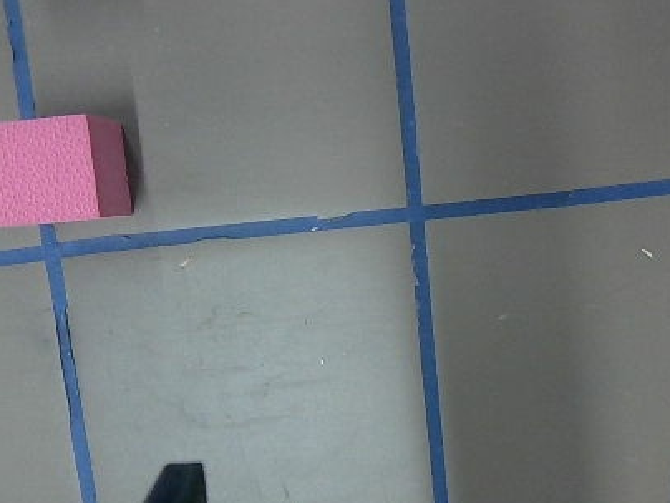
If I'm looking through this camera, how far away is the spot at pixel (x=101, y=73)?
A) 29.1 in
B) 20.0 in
B

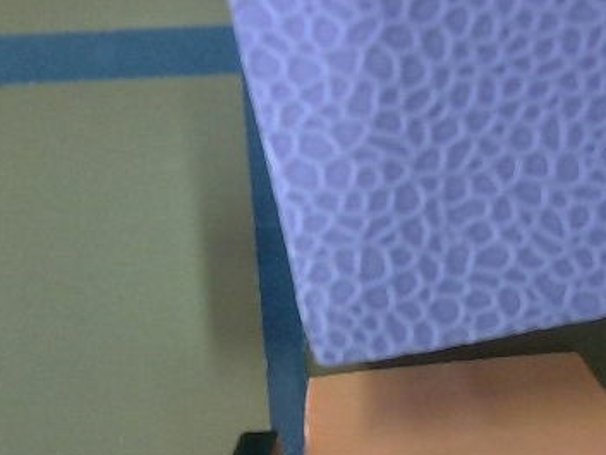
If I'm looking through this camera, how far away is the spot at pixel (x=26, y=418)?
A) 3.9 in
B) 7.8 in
B

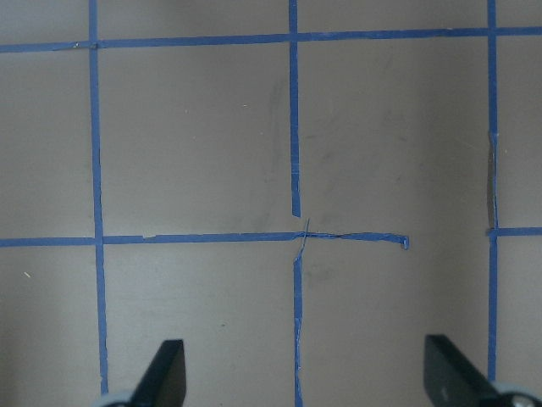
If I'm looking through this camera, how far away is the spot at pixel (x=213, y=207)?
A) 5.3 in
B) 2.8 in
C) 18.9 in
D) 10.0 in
C

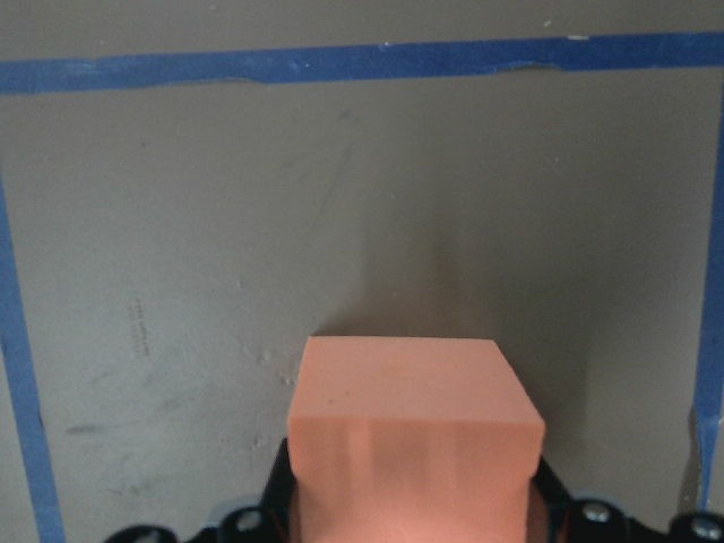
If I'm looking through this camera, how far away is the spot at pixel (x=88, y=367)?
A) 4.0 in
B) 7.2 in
B

